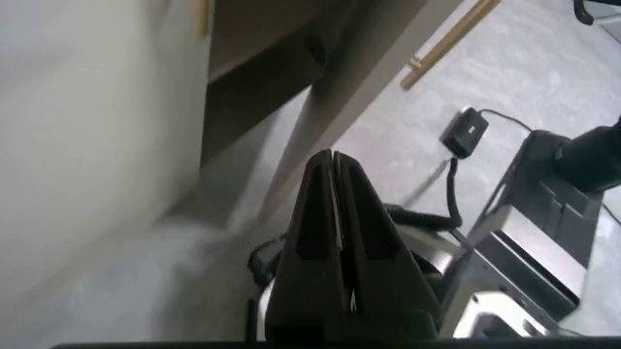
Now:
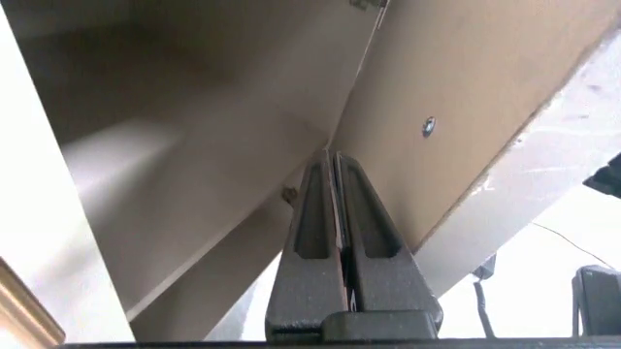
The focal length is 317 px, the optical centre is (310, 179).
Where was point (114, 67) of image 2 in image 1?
out of view
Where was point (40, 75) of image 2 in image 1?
out of view
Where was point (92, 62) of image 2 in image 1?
out of view
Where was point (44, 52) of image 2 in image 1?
out of view
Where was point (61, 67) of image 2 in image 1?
out of view
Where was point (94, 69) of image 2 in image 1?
out of view
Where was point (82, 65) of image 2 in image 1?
out of view
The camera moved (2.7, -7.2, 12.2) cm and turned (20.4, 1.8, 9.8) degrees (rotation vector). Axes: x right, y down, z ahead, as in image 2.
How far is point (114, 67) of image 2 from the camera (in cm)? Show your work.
Same point in image 1: out of view, so can't triangulate
Depth ≈ 48.5 cm
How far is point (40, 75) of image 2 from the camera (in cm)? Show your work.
Same point in image 1: out of view, so can't triangulate
Depth ≈ 42.2 cm
